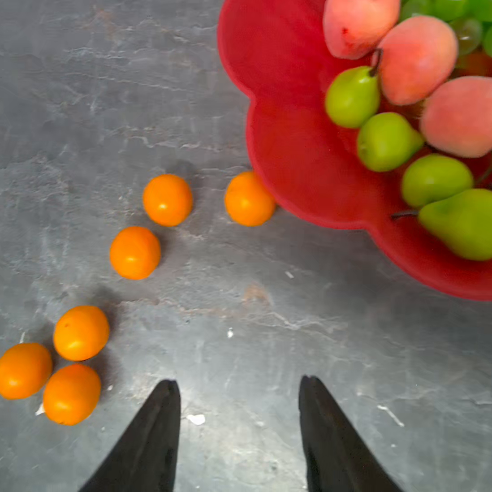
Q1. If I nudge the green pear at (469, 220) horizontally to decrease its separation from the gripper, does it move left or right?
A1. Left.

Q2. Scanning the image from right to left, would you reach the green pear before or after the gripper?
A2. Before.

